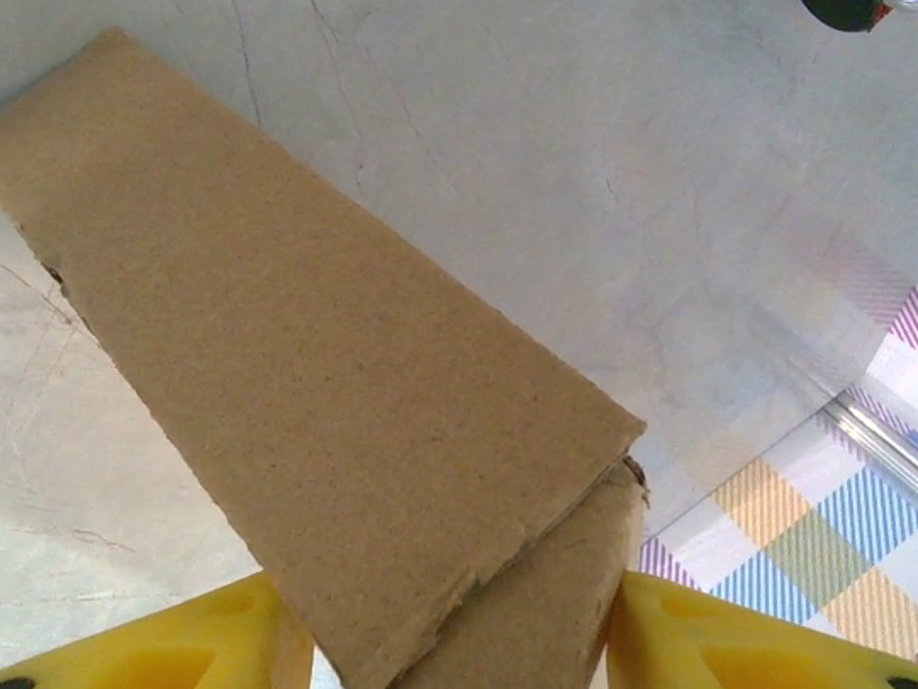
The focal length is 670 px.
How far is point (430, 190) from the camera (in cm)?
21.8
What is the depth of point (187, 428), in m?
0.084
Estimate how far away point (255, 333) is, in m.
0.089
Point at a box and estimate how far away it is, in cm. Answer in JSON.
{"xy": [309, 372], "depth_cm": 8.5}
